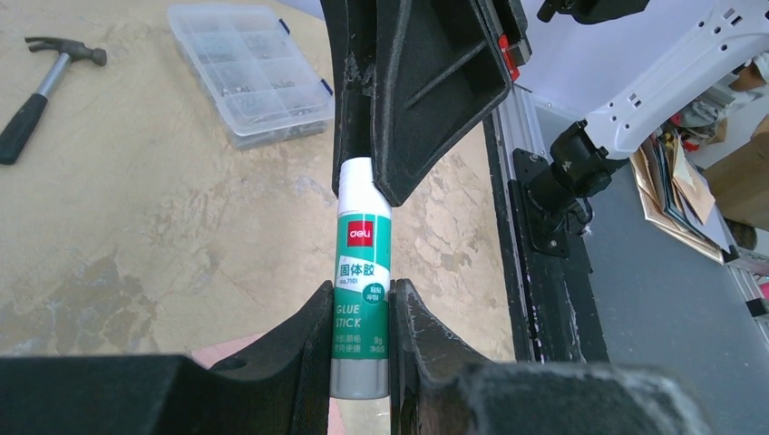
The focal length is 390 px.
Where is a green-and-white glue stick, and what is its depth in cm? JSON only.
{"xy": [361, 285], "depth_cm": 12.7}
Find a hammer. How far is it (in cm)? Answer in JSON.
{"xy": [73, 50], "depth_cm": 41.6}
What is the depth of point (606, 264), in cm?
61.4
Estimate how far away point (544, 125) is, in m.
0.76
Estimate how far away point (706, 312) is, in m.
0.66
